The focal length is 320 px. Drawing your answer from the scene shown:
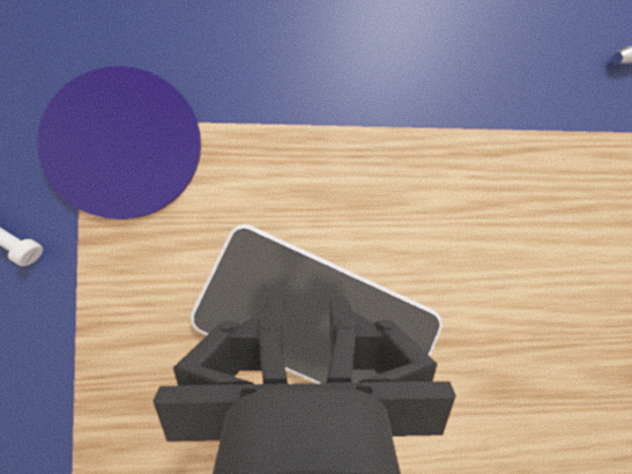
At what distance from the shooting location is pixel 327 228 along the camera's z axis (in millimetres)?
221

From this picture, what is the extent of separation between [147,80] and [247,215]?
0.110 metres

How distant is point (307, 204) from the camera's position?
0.221 metres

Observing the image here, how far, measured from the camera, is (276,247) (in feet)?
0.688

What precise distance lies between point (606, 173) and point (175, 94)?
31.4 cm

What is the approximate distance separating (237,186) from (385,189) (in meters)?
0.102

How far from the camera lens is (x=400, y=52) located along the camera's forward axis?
23.2 centimetres

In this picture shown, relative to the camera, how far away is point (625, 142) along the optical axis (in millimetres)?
240

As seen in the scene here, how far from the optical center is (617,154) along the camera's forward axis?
23.9 centimetres

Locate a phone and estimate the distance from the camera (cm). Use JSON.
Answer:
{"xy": [306, 295], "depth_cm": 21.0}

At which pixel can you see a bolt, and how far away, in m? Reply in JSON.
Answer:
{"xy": [17, 249], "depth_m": 0.193}

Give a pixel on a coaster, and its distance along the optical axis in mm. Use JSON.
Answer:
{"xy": [119, 142], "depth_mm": 210}

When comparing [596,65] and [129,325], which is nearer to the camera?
[129,325]

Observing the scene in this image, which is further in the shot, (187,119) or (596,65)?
(596,65)

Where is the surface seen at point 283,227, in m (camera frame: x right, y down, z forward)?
(-0.022, -0.007, 0.219)

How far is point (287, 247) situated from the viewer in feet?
0.689

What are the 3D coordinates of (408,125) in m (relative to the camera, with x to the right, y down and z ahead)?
(0.066, -0.080, 0.230)

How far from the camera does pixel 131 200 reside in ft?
0.684

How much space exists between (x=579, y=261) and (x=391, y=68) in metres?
0.196
